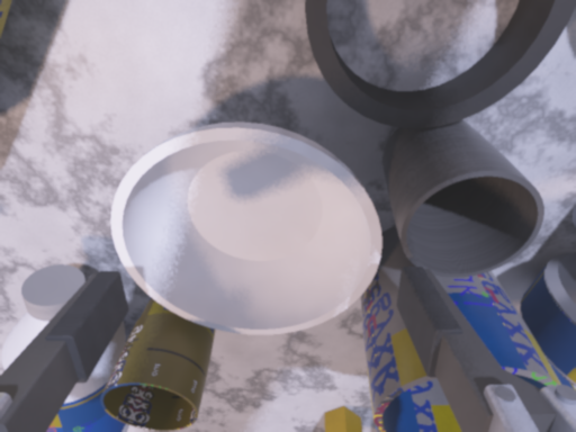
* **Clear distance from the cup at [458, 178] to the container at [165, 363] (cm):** 13.0
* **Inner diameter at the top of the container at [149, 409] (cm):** 4.8
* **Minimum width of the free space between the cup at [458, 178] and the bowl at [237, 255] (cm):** 0.6
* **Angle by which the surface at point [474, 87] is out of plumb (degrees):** 0
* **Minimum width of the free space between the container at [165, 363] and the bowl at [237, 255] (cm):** 0.7
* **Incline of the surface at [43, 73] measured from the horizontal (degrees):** 0
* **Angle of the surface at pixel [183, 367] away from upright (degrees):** 1
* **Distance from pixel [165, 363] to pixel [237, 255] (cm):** 7.0
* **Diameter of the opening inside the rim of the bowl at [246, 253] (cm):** 11.7
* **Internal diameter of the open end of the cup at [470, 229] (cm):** 4.6
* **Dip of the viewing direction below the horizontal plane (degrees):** 53
